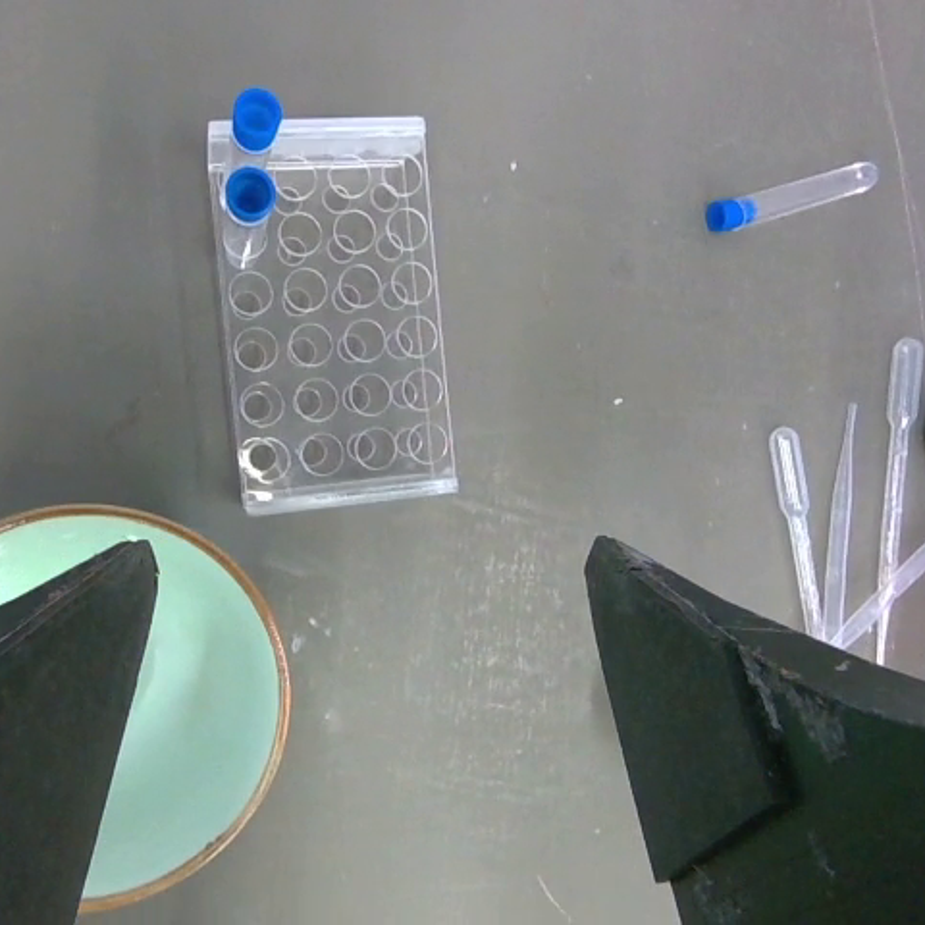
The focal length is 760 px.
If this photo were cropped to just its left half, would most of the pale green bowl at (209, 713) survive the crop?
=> Yes
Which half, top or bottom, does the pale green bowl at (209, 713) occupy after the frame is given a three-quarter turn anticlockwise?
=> Top
